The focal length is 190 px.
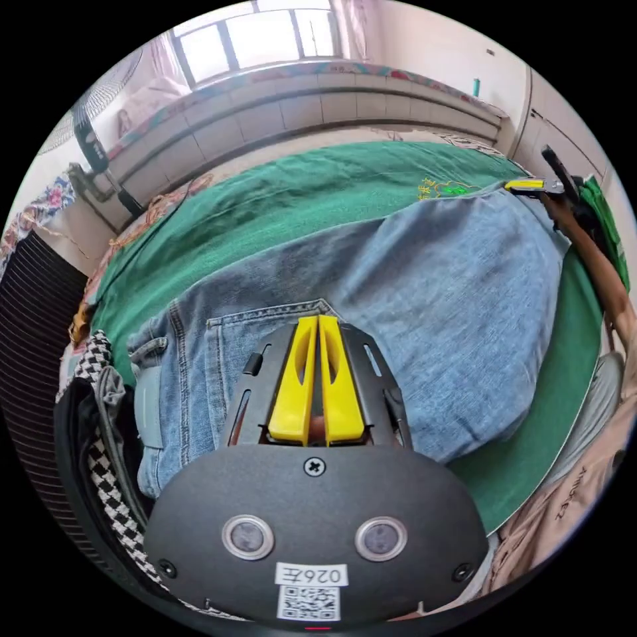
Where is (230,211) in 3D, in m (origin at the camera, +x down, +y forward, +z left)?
(-0.175, 0.242, 0.141)

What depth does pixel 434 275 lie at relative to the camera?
0.170 m

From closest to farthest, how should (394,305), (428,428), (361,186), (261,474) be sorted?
(261,474), (428,428), (394,305), (361,186)

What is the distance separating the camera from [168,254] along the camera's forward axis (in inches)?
9.55

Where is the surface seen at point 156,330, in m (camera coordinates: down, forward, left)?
(0.010, 0.193, 0.219)

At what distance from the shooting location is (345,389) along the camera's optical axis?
0.255ft

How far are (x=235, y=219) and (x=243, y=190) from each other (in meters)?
0.069

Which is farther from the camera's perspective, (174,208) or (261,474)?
(174,208)

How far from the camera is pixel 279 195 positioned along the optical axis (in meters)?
0.238

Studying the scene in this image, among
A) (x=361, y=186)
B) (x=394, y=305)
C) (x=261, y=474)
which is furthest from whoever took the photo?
(x=361, y=186)

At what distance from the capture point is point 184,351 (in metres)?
0.189

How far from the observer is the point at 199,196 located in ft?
0.922

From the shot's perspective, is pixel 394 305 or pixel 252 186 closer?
pixel 394 305

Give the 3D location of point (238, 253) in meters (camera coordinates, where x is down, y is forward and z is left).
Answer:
(-0.094, 0.229, 0.111)

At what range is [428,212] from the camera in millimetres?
180

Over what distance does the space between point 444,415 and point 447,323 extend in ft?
0.269

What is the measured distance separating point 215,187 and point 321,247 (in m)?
0.304

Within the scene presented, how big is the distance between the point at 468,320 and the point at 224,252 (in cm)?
30.5

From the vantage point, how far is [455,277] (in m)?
0.160

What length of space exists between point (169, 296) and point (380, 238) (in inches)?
12.12

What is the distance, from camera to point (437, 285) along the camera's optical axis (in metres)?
0.163

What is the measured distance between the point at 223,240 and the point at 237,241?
0.089ft
